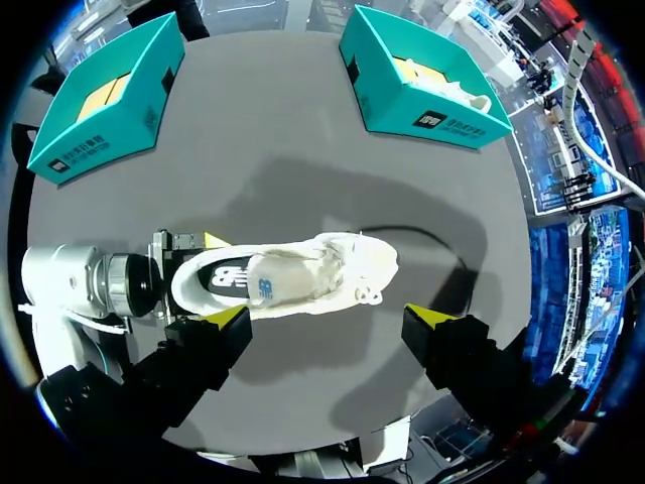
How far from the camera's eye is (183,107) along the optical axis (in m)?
0.287

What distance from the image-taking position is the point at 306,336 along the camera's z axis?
0.295 meters

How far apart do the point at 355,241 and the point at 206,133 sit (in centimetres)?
30.3

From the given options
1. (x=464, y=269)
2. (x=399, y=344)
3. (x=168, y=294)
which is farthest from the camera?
(x=464, y=269)

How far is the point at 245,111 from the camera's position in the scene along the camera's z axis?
316 millimetres

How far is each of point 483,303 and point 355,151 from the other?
454mm

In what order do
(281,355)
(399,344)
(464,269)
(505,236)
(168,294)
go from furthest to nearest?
(505,236) > (464,269) > (399,344) > (281,355) > (168,294)

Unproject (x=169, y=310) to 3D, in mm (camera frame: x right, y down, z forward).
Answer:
(-195, 96, 200)

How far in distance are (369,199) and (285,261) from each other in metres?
0.188

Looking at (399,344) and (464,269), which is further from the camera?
(464,269)

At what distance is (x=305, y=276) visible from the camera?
23.5 centimetres

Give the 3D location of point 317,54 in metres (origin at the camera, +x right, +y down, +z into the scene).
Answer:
(-0.022, -0.415, 0.373)

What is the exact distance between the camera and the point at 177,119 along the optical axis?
0.282 metres

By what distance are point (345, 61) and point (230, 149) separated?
1.138 feet

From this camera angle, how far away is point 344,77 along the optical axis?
1.241 feet

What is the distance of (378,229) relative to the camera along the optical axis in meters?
0.346

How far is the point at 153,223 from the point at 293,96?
13.12 inches

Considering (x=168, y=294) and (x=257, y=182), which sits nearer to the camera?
(x=168, y=294)

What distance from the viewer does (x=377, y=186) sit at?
35.6cm

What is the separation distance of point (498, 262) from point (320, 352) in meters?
0.489

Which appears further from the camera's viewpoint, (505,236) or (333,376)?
(505,236)

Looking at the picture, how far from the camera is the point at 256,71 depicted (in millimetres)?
331

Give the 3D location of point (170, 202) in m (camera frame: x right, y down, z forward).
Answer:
(-0.246, -0.048, 0.269)
